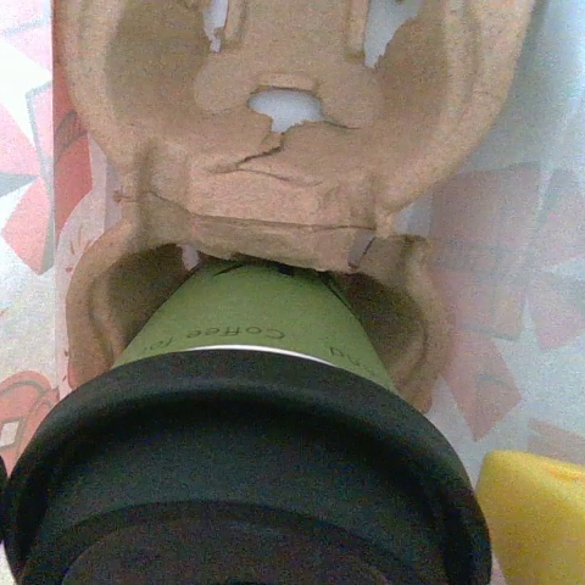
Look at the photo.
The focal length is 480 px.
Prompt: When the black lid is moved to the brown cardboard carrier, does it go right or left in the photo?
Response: right

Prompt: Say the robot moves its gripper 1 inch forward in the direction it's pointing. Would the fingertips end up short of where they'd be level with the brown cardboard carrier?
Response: yes

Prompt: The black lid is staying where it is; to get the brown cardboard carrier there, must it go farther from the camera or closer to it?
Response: closer

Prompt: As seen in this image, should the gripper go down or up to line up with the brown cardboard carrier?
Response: up

